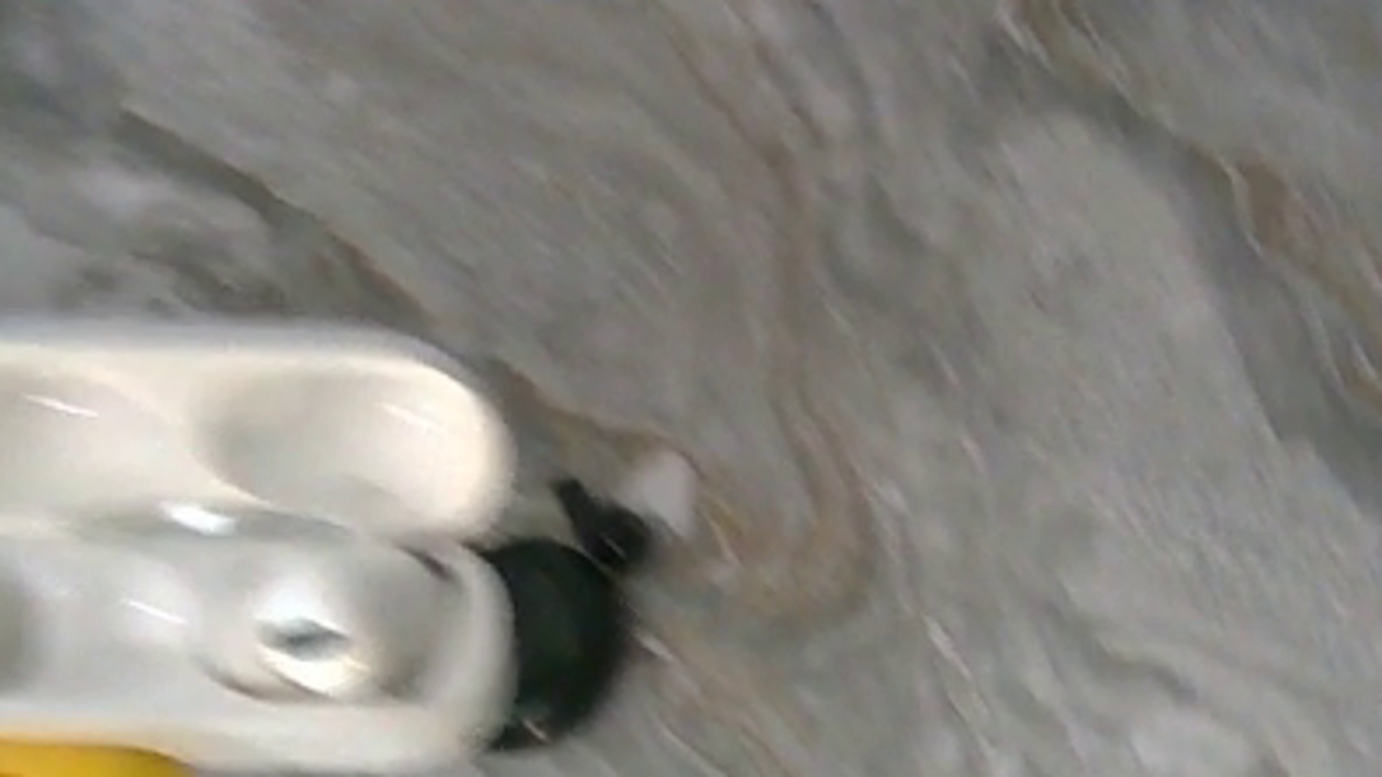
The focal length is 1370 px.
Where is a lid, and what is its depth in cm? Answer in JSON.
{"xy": [36, 425], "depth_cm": 13.5}
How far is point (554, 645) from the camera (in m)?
0.301
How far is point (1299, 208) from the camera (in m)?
0.299
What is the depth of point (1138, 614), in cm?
28.0
